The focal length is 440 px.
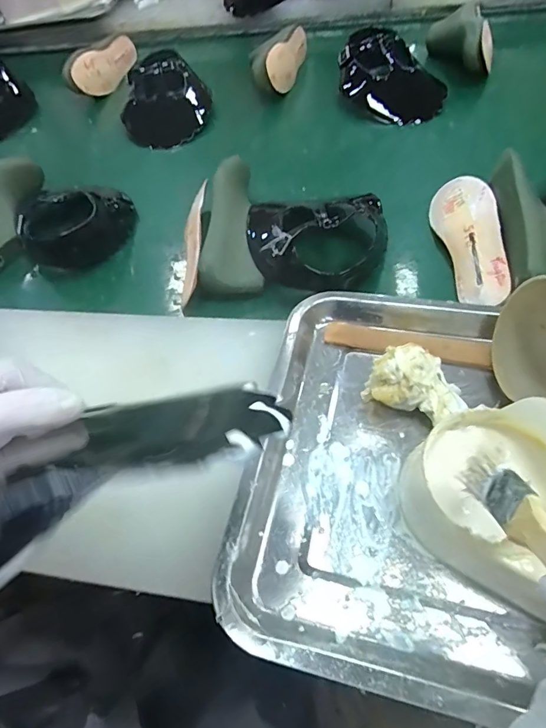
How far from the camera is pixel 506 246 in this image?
45.0 centimetres

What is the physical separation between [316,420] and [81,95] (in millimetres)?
870

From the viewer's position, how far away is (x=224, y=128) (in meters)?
0.753

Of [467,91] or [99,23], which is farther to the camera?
[99,23]

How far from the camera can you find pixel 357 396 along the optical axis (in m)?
0.364

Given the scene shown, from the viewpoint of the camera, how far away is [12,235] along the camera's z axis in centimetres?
58.4

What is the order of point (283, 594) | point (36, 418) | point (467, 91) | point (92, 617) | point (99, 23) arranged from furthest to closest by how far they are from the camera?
point (99, 23)
point (467, 91)
point (92, 617)
point (283, 594)
point (36, 418)

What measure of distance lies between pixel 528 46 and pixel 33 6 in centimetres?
111.8

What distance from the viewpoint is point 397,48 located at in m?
0.676

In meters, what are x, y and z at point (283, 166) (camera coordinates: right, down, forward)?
(0.015, -0.295, 0.652)

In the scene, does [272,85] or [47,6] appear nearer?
[272,85]

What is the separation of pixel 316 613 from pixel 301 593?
15 mm

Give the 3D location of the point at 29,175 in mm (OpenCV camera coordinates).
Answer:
(-357, -277, 641)

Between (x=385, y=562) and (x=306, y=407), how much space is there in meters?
0.129

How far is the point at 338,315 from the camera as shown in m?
0.403

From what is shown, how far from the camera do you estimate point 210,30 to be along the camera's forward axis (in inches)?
37.05

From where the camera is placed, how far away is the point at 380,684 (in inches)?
9.37

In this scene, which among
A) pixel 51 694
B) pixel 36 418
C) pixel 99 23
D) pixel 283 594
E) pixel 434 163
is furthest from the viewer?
pixel 99 23

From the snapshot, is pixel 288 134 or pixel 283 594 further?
pixel 288 134

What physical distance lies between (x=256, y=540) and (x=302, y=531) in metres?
0.033

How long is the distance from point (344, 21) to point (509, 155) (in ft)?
2.025

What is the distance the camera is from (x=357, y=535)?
0.298m

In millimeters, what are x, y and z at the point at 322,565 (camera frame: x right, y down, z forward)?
(33, 135, 292)
